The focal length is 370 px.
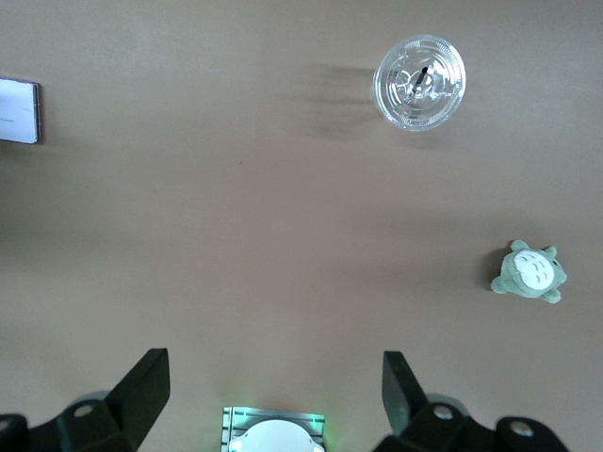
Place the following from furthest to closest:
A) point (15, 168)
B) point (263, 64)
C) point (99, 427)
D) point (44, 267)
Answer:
point (44, 267) > point (15, 168) > point (263, 64) > point (99, 427)

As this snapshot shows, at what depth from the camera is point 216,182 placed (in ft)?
1.858

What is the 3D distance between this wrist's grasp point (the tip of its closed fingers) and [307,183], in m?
0.425

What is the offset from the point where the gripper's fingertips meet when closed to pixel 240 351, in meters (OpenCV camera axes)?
(-0.103, 0.165, 0.495)

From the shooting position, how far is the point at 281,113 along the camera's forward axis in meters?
0.538

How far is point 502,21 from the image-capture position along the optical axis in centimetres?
50.4

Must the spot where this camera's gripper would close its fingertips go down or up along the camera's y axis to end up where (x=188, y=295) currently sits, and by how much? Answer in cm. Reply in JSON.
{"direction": "down", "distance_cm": 5.7}

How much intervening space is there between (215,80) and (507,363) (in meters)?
0.704

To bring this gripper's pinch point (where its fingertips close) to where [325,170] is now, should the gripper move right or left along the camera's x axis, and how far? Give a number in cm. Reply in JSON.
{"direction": "right", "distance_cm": 4.4}

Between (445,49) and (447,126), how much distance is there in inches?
7.11

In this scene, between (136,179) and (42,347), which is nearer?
(136,179)

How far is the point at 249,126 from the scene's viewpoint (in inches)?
21.36

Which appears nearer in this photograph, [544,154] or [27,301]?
[544,154]

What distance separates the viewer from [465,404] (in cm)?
69.8

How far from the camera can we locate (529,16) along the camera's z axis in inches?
19.77

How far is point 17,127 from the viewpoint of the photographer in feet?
1.718

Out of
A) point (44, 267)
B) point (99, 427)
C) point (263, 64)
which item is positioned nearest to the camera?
point (99, 427)

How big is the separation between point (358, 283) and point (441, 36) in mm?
395

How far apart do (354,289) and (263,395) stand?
277 mm

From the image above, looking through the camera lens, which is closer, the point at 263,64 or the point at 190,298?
the point at 263,64

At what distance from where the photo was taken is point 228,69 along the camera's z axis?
0.519 metres

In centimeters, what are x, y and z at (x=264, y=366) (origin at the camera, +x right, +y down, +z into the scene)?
(-7.3, 25.6, 66.9)

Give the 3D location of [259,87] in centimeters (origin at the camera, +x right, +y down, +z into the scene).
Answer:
(-6.4, -20.3, 52.7)

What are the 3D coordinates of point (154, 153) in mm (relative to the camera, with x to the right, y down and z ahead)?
(-227, -112, 553)

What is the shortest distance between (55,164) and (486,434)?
64.8 centimetres

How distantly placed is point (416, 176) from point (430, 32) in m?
0.204

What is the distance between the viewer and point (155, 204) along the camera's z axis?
577 millimetres
